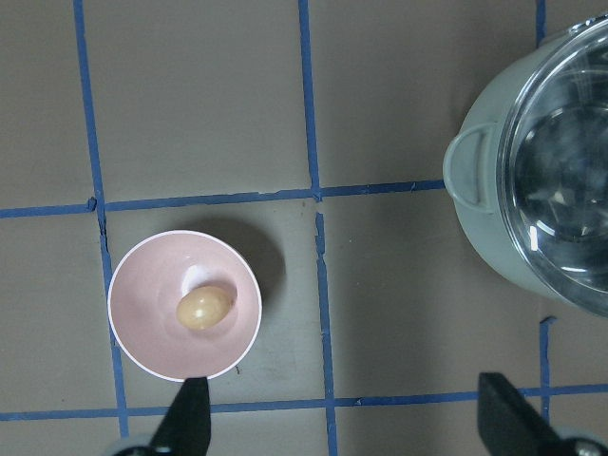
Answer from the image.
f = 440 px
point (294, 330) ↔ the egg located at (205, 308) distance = 0.104 m
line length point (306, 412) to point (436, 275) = 0.213 m
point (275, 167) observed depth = 0.477 m
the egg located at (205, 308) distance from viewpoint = 0.453 m
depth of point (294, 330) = 0.493 m
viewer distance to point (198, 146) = 0.478 m
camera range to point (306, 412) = 0.501 m
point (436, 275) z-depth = 0.481 m
